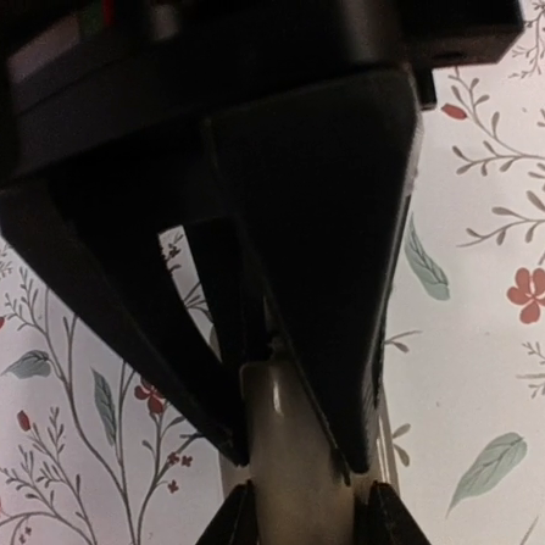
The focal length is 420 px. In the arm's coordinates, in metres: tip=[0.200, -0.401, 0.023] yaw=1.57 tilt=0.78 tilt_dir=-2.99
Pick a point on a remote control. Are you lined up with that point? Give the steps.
Remote control: at (298, 526)
Where the gripper would land if lowered straight down: (314, 497)
Error right in the image ≈ -0.002 m
Error up in the image ≈ -0.005 m
Image right, in the arm's axes = (cos(yaw), sin(yaw)) = (cos(1.57), sin(1.57)) = (0.001, 1.000)
Image up, in the arm's axes = (-sin(yaw), cos(yaw)) = (-1.000, 0.001)
Move = error right · image right + error up · image up = -0.002 · (0.001, 1.000) + (-0.005) · (-1.000, 0.001) = (0.005, -0.002) m
New position = tip + move = (0.200, -0.401) + (0.005, -0.002) = (0.205, -0.403) m
Length of the move = √(0.005² + (-0.002)²) = 0.005 m
Lined up (within 0.02 m)? 0.005 < 0.02, so yes
